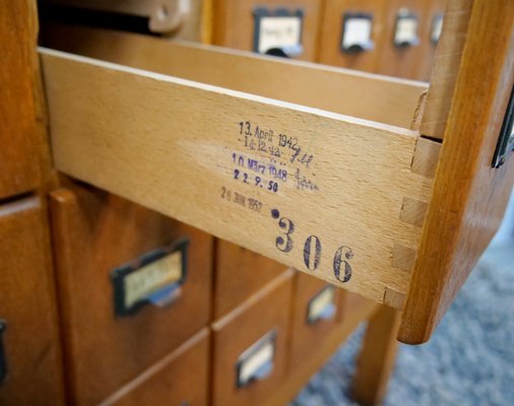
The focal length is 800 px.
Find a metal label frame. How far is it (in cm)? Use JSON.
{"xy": [137, 266], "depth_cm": 58.9}
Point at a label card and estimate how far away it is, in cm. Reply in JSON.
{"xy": [150, 279], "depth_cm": 60.2}
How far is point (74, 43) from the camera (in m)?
0.62
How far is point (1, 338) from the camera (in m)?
0.53
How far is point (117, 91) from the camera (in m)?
0.47
